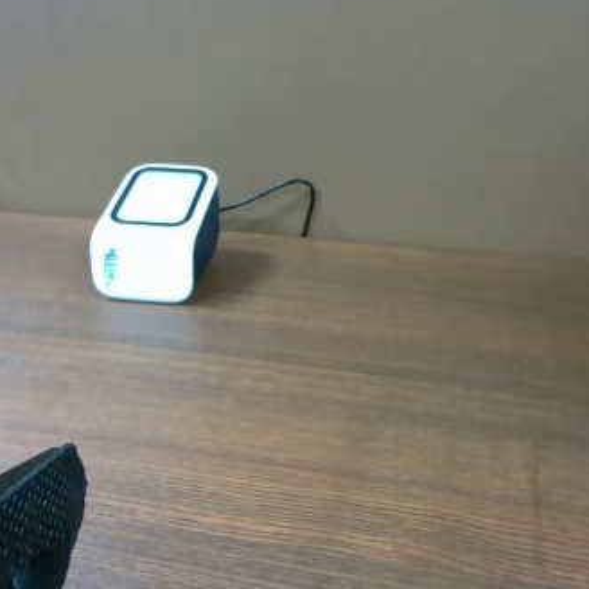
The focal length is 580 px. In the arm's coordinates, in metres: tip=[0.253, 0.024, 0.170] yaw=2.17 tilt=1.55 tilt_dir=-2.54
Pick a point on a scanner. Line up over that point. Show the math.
Scanner: pixel (155, 228)
Going straight down, the gripper lands: below the image
Gap right in the image ≈ -0.173 m
Gap up in the image ≈ 0.380 m
Image right, in the arm's axes = (cos(yaw), sin(yaw)) = (cos(2.17), sin(2.17)) = (-0.564, 0.826)
Image up, in the arm's axes = (-sin(yaw), cos(yaw)) = (-0.826, -0.564)
Move = gap right * image right + gap up * image up = -0.173 * (-0.564, 0.826) + 0.380 * (-0.826, -0.564) = (-0.216, -0.357) m
New position = tip + move = (0.253, 0.024) + (-0.216, -0.357) = (0.037, -0.333) m
Length of the move = sqrt((-0.216)^2 + (-0.357)^2) = 0.417 m
Lined up already (within 0.02 m)? 0.417 >= 0.02, so no
